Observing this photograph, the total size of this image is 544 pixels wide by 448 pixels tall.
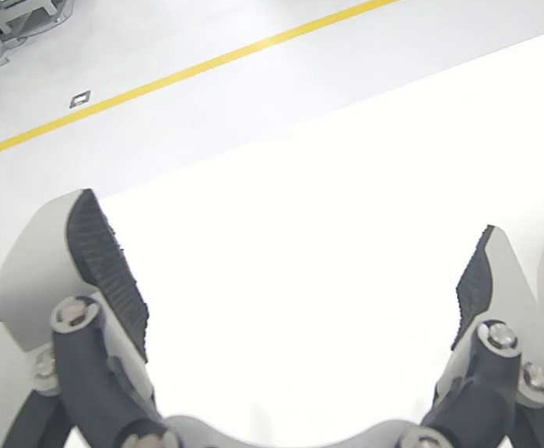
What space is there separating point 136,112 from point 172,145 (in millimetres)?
409

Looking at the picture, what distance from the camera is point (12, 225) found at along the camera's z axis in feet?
5.457

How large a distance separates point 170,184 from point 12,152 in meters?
2.014

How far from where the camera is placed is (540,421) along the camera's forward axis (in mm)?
76

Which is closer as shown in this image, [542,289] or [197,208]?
[542,289]

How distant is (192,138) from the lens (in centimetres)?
161.7

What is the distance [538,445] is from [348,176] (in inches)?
13.97

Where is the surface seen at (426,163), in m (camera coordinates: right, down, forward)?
(0.165, -0.064, 0.389)

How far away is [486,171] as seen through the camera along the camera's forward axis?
0.363 m

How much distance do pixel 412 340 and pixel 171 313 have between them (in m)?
0.229

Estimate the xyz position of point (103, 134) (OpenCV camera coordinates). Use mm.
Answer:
(-829, -439, 1833)

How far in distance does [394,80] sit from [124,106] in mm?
1355

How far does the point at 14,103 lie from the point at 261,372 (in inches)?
108.51

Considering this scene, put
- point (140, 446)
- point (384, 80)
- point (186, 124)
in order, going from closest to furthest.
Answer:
point (140, 446) → point (384, 80) → point (186, 124)

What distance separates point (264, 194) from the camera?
43.4 cm

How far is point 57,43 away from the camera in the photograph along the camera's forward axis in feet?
8.866

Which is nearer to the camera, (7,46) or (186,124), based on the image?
(186,124)

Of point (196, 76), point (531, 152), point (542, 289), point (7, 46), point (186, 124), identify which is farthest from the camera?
point (7, 46)

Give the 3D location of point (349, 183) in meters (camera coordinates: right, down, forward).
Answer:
(0.085, -0.044, 0.406)

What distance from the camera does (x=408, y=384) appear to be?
0.927ft

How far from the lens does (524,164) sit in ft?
1.163

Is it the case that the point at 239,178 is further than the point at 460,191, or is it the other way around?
the point at 239,178

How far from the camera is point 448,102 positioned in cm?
42.4
